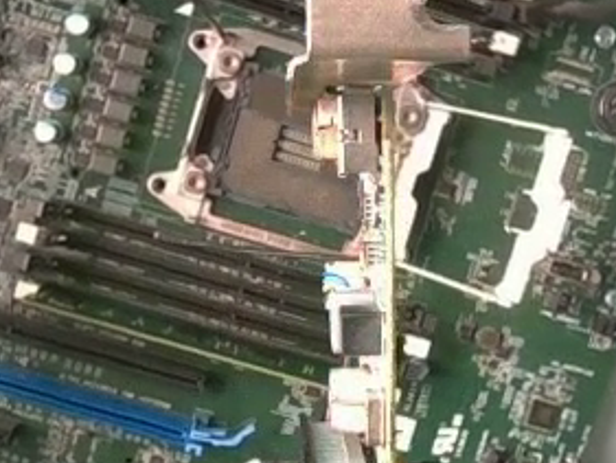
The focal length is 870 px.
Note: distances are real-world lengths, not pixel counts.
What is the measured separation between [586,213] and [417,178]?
70 millimetres

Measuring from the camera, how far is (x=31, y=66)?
0.321 metres

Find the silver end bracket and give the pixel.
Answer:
[375, 29]

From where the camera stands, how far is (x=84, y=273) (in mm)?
323

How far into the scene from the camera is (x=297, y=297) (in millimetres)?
328

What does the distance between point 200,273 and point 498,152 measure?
4.82 inches

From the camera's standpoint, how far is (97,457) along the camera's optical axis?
334mm

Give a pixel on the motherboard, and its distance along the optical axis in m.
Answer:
(108, 205), 0.326 m

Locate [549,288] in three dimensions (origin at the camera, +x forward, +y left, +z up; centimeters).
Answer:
(33.5, -9.3, -2.2)

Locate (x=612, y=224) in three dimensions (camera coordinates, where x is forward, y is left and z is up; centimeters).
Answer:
(33.5, -11.8, 0.3)

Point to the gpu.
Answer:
[362,334]

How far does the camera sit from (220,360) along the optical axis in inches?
13.01

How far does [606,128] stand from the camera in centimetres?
32.9

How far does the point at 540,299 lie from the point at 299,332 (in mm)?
94

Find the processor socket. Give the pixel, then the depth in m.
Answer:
(259, 150), 0.325 m

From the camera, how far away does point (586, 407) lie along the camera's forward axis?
34.0cm

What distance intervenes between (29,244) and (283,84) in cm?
11.0

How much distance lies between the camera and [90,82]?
321 millimetres
